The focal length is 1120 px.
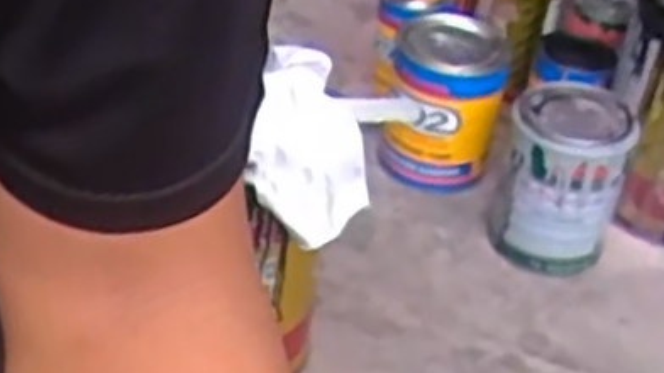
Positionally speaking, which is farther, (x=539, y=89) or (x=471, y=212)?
(x=471, y=212)

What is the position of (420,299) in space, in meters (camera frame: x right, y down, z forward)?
(0.074, 0.094, 0.925)

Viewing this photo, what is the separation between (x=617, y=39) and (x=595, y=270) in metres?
0.225

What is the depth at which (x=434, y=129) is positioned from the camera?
3.291 feet

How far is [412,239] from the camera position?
977mm

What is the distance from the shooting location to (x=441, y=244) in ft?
3.204

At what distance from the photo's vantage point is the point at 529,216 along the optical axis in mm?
936

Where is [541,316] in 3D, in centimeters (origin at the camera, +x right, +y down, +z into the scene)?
(17.4, 10.8, 92.6)

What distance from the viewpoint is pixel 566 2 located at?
1.117 metres

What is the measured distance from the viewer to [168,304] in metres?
0.332

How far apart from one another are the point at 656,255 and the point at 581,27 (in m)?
0.238

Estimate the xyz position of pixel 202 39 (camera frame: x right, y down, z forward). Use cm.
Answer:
(-3.5, -4.0, 30.9)

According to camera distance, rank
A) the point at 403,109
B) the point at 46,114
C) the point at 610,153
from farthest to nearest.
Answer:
the point at 403,109, the point at 610,153, the point at 46,114

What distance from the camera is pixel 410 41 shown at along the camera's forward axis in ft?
3.266

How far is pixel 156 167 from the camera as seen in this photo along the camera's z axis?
0.307 metres

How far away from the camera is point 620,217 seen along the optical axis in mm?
1009

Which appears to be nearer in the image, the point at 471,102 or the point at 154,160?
the point at 154,160

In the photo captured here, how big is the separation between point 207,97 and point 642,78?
704 mm

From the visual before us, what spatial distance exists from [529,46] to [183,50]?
82.5 centimetres

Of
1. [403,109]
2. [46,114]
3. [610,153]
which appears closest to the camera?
[46,114]

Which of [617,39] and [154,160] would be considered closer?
[154,160]

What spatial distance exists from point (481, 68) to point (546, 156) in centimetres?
14.6

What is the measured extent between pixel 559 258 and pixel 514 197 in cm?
6.4
